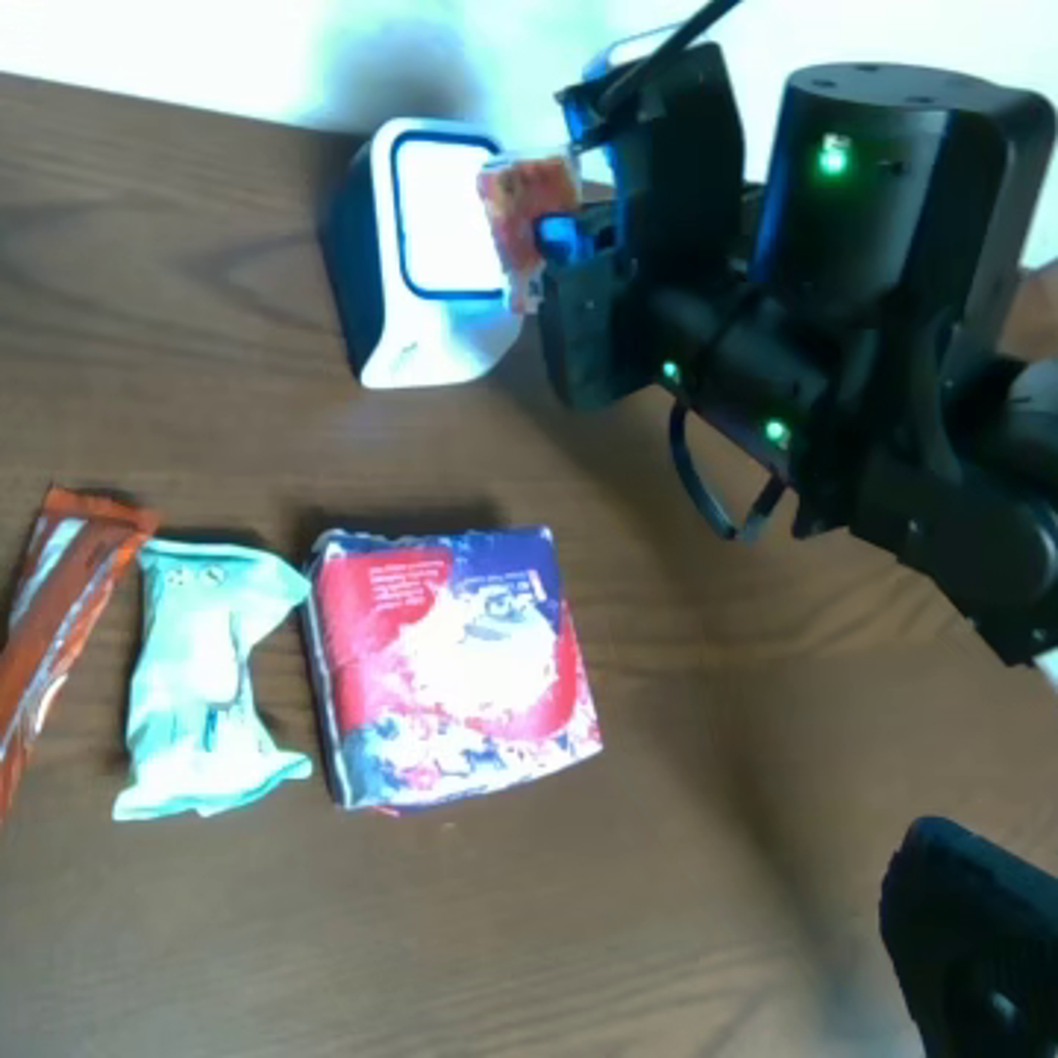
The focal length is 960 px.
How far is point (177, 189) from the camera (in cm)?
51.1
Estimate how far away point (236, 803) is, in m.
0.405
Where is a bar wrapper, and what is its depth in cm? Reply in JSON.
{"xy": [454, 692], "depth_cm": 43.2}
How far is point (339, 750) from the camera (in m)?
0.428
